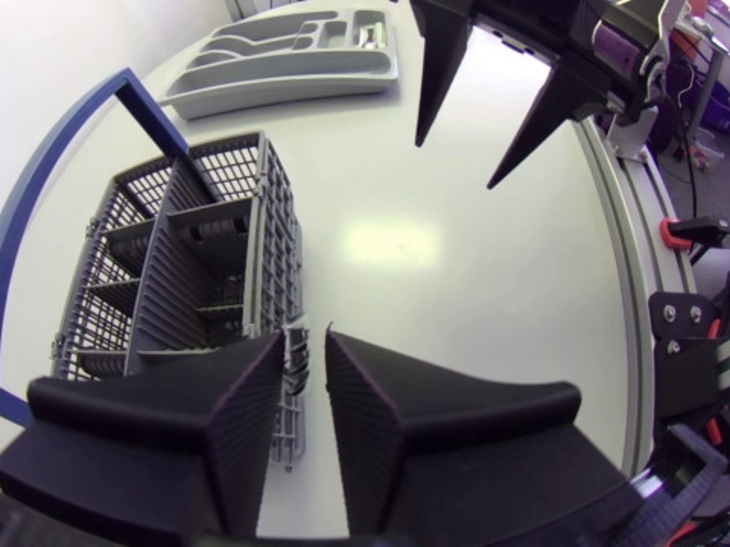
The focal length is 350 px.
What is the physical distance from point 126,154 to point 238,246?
39.9 cm

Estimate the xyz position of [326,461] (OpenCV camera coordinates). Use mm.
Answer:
(-23, 140, 228)

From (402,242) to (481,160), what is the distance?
0.449ft

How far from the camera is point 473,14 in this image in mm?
139

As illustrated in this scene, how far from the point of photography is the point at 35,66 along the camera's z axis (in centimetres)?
33.8

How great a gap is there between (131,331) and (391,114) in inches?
14.55

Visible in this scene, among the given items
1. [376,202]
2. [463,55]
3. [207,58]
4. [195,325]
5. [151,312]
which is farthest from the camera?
[207,58]

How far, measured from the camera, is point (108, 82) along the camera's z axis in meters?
0.135

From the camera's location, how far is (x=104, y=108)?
547mm

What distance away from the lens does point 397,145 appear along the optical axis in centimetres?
36.8

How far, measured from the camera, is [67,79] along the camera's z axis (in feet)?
1.408

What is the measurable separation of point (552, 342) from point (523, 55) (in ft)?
1.537

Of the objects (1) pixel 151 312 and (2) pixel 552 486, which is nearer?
(2) pixel 552 486

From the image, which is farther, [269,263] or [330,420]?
[330,420]

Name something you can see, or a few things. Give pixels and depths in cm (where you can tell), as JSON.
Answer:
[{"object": "basket", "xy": [174, 259], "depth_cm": 21.2}, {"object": "thin fork", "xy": [298, 353]}]

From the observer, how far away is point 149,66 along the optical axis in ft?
2.161

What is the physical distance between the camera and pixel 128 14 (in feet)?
1.721

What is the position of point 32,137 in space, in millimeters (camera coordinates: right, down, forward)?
(-624, -255, 387)
